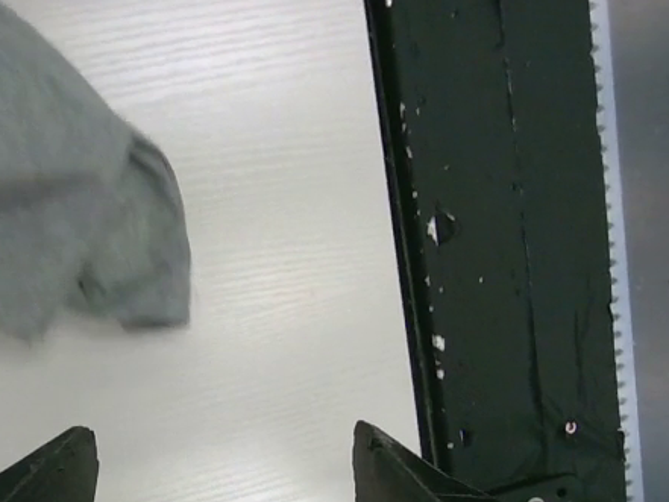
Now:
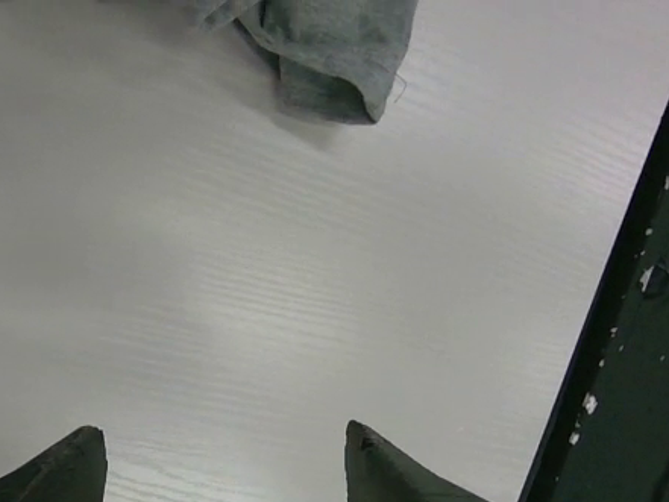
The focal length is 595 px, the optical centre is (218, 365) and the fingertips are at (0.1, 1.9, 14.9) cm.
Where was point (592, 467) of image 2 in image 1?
[467, 387]
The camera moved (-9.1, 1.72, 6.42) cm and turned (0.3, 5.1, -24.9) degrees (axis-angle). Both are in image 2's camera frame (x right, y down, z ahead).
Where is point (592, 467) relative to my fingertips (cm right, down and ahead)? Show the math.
Match in image 1: (467, 387)
Lens distortion: small
Without the rotation = (467, 387) rotated by (-0.3, -5.1, 24.9) degrees = (377, 478)
Shift in x = 377 - 592 = -215 px
Pixels from centre = 377 - 218 = 159 px
Depth = (focal length * move right - pixels from centre * move ahead) / shift = (595 * (-9.1) - 159 * 6.42) / (-215) = (-5414.5 - 1020.78) / (-215) = -6435.28 / (-215) = 29.9 cm
Right of the camera: about 19.0 cm
Down from the camera: about 5.2 cm
Offset = (right, down, depth) - fingertips = (19.0, 5.2, 29.9) - (0.1, 1.9, 14.9) = (18.9, 3.3, 15.0) cm
Between the fingers? no
